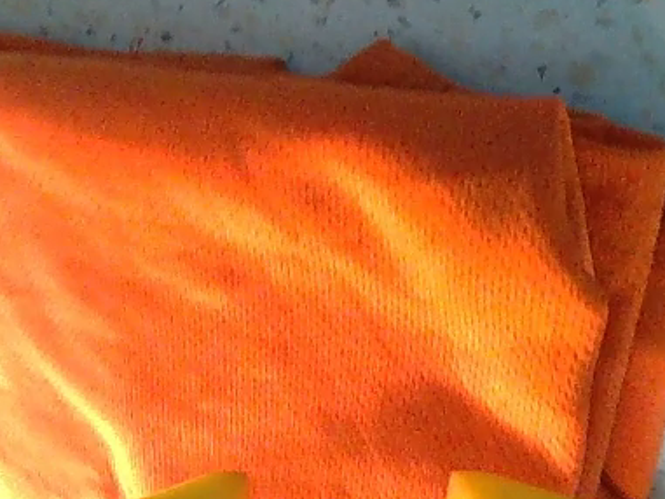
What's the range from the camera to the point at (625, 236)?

97 mm.

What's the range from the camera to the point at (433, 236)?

99 mm.

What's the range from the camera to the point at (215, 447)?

133 mm.

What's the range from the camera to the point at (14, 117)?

126 mm.

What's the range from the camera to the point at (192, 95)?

112 mm.

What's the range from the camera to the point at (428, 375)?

111 mm.

